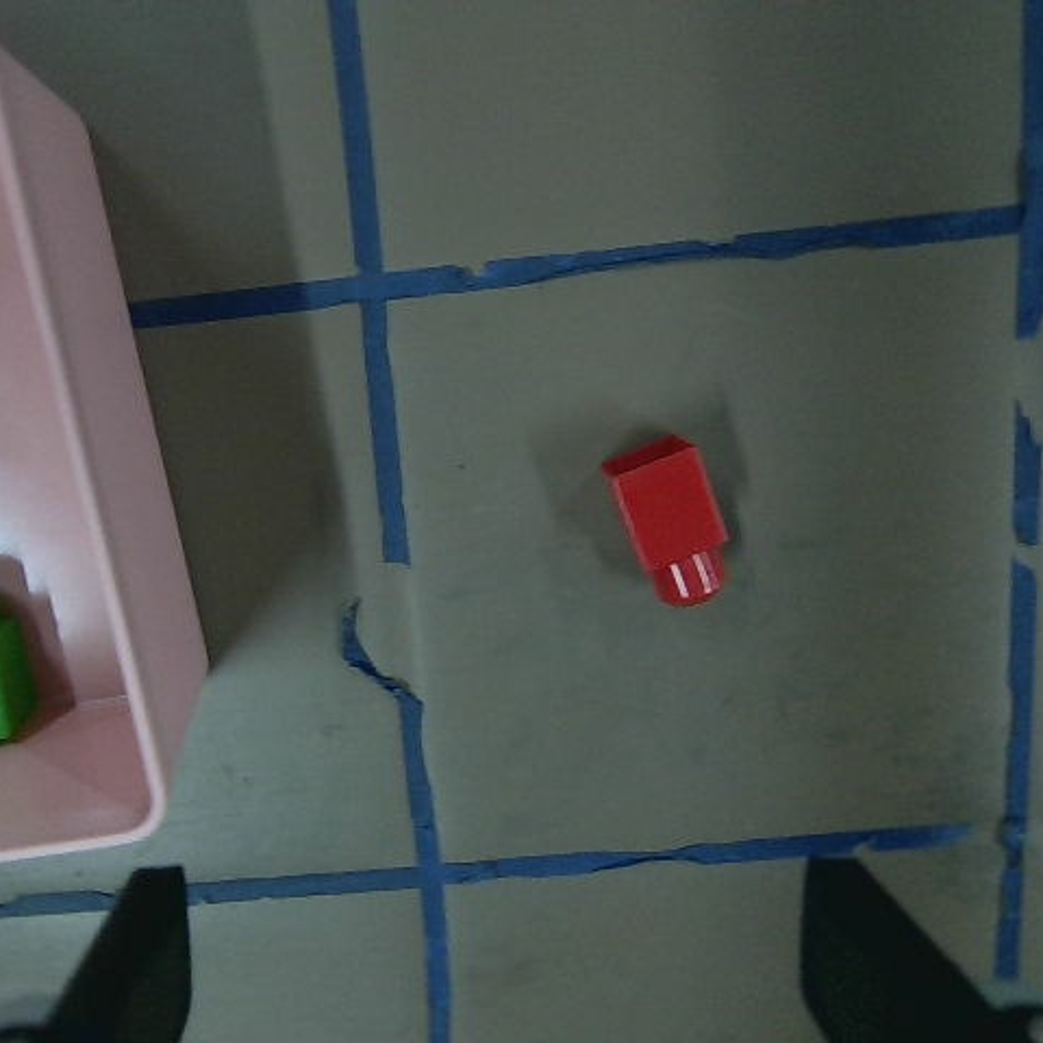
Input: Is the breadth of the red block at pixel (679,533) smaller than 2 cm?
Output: No
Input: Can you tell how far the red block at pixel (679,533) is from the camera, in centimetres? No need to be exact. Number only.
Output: 35
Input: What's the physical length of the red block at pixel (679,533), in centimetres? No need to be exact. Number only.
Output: 6
